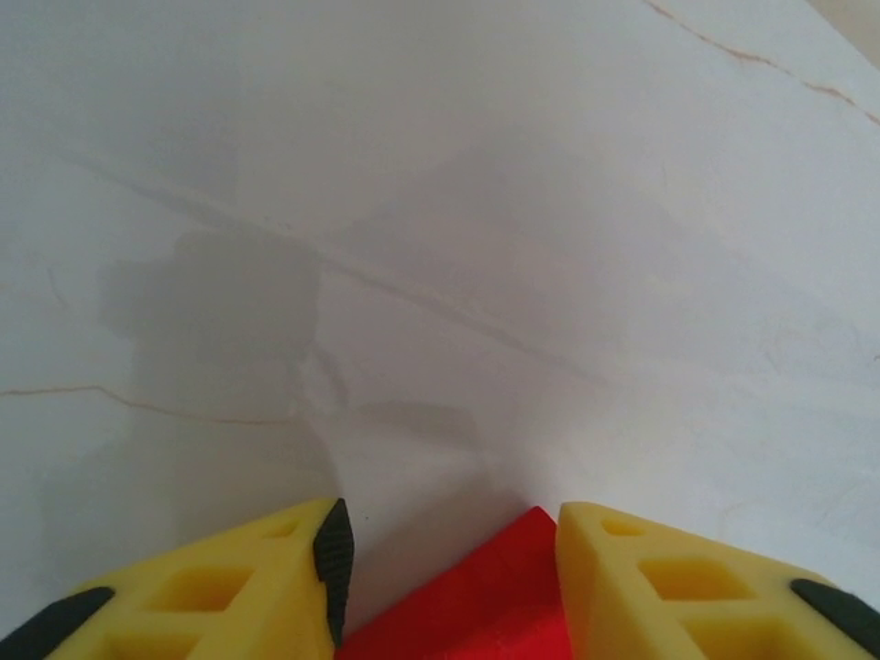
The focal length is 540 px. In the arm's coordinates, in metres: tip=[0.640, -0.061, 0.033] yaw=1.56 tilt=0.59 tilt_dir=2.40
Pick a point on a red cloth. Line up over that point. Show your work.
Red cloth: pixel (492, 605)
Going straight down, the gripper lands at: (435, 518)
Gap right in the picture: about 0.006 m
Gap up in the picture: about -0.013 m
Picture right, in the arm's axes = (cos(yaw), sin(yaw)) = (cos(1.56), sin(1.56)) = (0.011, 1.000)
Picture up, in the arm's axes = (-sin(yaw), cos(yaw)) = (-1.000, 0.011)
Move = gap right * picture right + gap up * picture up = 0.006 * (0.011, 1.000) + (-0.013) * (-1.000, 0.011) = (0.013, 0.006) m
Target = tip + move = (0.640, -0.061) + (0.013, 0.006) = (0.653, -0.055) m
Distance to move = sqrt(0.013^2 + 0.006^2) = 0.014 m
Lined up to begin with (within 0.02 m)? 0.014 < 0.02, so yes
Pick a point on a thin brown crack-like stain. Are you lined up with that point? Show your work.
Thin brown crack-like stain: pixel (740, 55)
Going straight down, the gripper lands at: (435, 518)
Gap right in the picture: about 0.074 m
Gap up in the picture: about 0.095 m
Picture right, in the arm's axes = (cos(yaw), sin(yaw)) = (cos(1.56), sin(1.56)) = (0.011, 1.000)
Picture up, in the arm's axes = (-sin(yaw), cos(yaw)) = (-1.000, 0.011)
Move = gap right * picture right + gap up * picture up = 0.074 * (0.011, 1.000) + 0.095 * (-1.000, 0.011) = (-0.094, 0.075) m
Target = tip + move = (0.640, -0.061) + (-0.094, 0.075) = (0.546, 0.014) m
Distance to move = sqrt((-0.094)^2 + 0.075^2) = 0.120 m
Lined up (within 0.02 m)? 0.120 >= 0.02, so no
